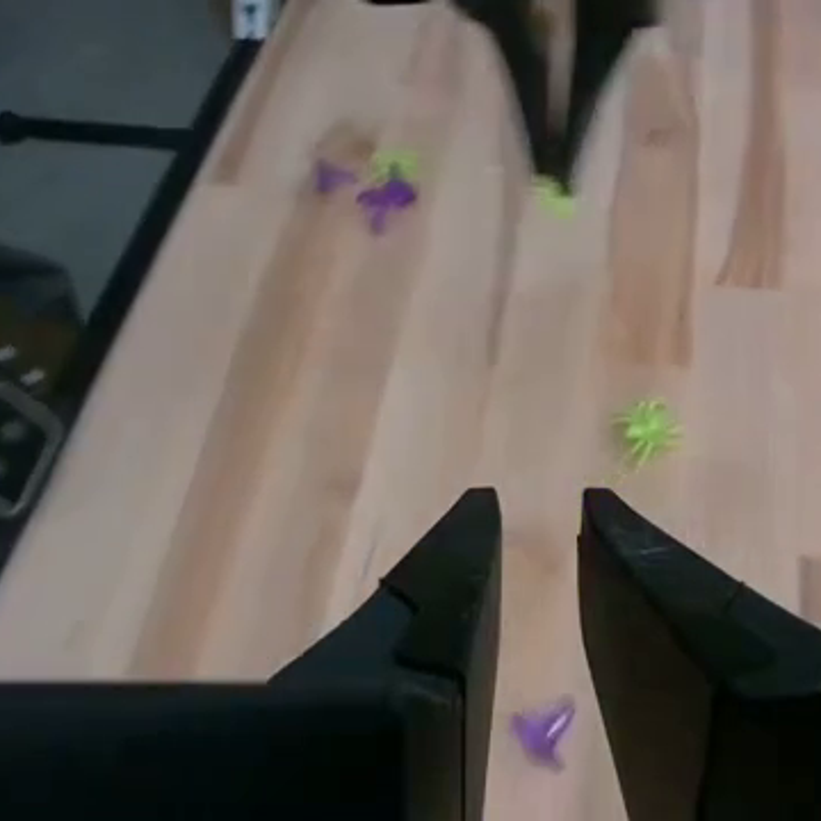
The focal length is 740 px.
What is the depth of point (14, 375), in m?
0.31
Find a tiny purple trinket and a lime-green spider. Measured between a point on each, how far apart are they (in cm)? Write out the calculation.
Tiny purple trinket: at (539, 728), depth: about 25.9 cm
Lime-green spider: at (646, 423), depth: about 31.6 cm
Difference across the image: about 11.7 cm
Depth difference = 31.6 - 25.9 = 5.7 cm
Straight-line distance = sqrt(difference across the image^2 + depth difference^2) = sqrt(11.7^2 + 5.7^2) = 13.0 cm
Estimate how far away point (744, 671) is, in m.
0.06
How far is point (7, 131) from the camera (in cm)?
178.4
